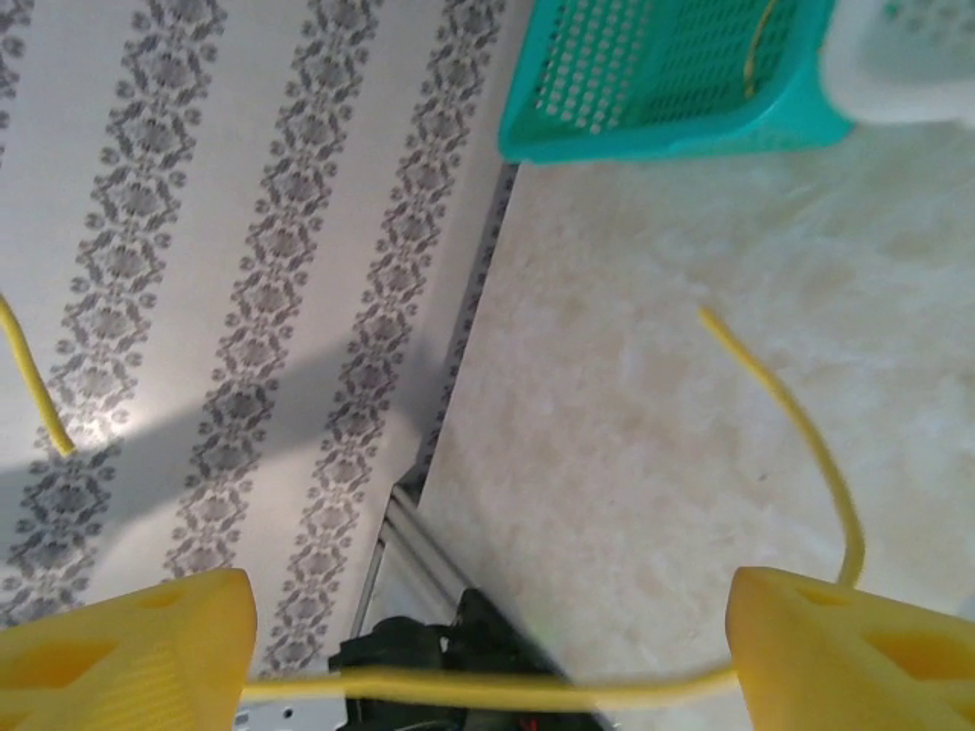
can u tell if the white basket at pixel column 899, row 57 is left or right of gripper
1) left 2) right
2) right
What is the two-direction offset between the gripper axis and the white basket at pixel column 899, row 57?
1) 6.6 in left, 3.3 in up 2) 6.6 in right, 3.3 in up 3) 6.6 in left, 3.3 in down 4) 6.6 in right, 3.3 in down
2) 6.6 in right, 3.3 in up
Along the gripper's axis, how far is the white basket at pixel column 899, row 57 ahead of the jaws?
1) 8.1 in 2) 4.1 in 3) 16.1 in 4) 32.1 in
1) 8.1 in
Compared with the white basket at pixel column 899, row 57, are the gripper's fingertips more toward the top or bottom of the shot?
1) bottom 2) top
1) bottom
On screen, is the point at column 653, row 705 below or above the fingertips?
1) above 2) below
2) below
